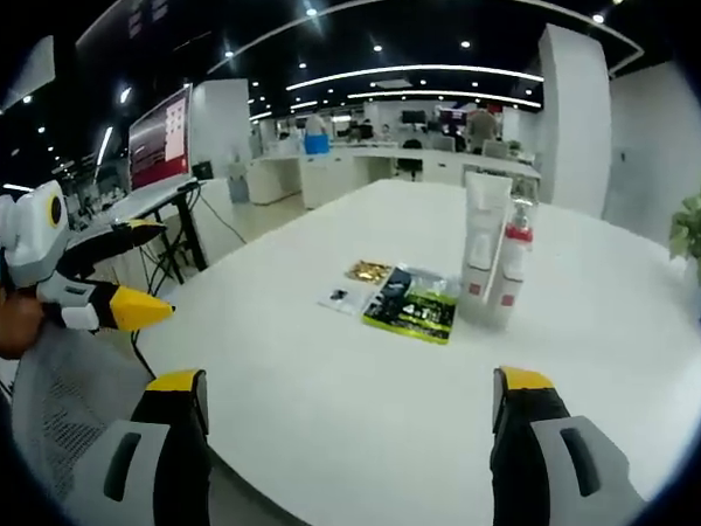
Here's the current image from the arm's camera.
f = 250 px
nearer the camera? the long white table @ 359,386 or pixel 242,89
Answer in JSON.
=> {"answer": "long white table @ 359,386"}
The red-capped spray bottle @ 513,267 to the tall tube @ 483,248, how far? In cm, please. Answer in JSON.
=> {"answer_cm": 4.5}
Given 40 centimeters, is the tall tube @ 483,248 nearer the camera than that? Answer in JSON.
=> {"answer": true}
